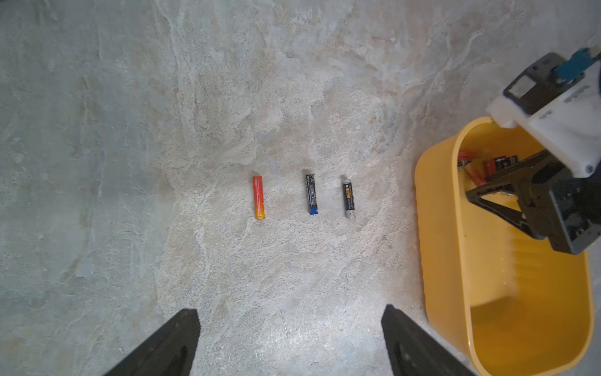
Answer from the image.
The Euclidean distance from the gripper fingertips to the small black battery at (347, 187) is 16.5 centimeters.
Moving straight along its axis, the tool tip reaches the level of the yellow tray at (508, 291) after 13.2 centimeters.
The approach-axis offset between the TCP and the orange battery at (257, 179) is 13.9 centimeters.
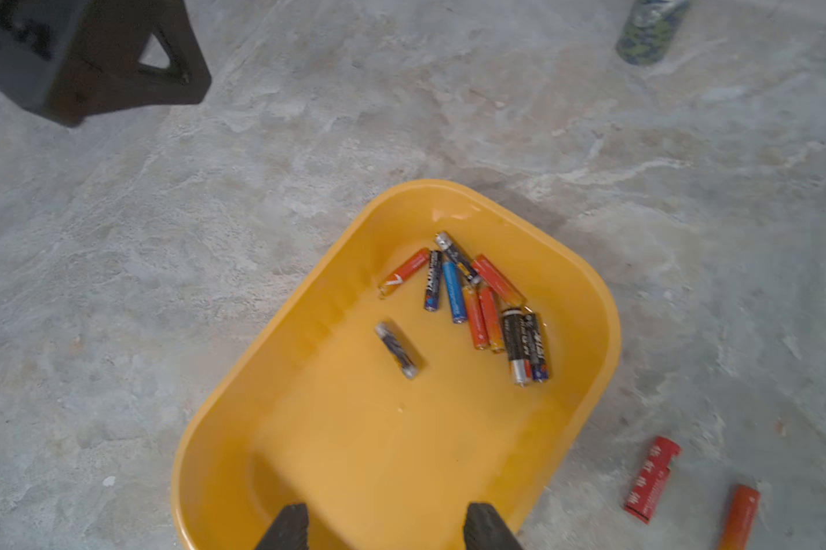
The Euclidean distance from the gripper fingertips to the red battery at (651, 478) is 21.5 centimeters.
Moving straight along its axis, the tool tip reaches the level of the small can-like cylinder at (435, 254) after 21.1 centimeters.
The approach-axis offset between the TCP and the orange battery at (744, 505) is 9.0 centimeters.
